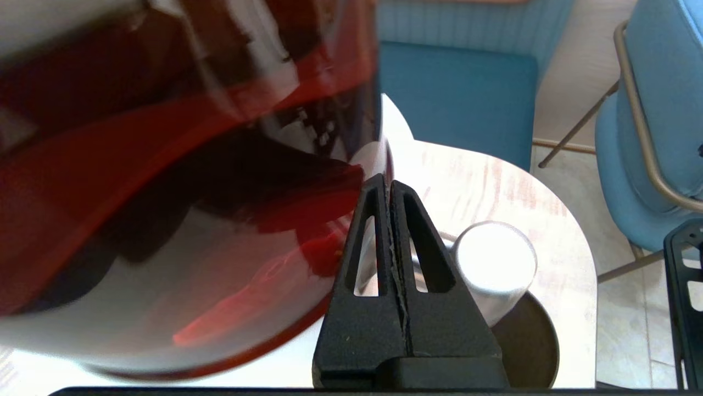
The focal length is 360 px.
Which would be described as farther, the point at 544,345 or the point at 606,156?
the point at 606,156

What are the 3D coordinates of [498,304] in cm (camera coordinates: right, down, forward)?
(4.3, 3.0, 10.5)

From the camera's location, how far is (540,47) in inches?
39.85

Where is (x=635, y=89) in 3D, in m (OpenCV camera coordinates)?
(0.597, -0.239, 0.747)

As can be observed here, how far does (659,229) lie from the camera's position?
0.71 meters

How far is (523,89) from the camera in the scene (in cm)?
97.2

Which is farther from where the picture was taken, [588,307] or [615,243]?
[615,243]

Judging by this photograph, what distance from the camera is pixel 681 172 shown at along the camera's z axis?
0.58 meters

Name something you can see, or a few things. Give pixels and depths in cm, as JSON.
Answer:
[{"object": "tap", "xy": [494, 264], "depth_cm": 10.5}, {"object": "blue chair", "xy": [659, 138], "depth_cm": 64.8}]

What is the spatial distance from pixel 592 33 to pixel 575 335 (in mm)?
953

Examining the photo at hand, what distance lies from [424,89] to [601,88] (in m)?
0.56

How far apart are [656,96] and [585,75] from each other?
46.0 centimetres

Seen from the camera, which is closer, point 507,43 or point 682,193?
point 682,193

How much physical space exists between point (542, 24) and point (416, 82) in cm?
36.6

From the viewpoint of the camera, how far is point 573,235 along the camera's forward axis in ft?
1.28

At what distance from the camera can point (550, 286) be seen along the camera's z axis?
37.1 cm

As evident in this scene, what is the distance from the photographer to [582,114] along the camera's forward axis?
3.828 ft

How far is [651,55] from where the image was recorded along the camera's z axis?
67.4 cm
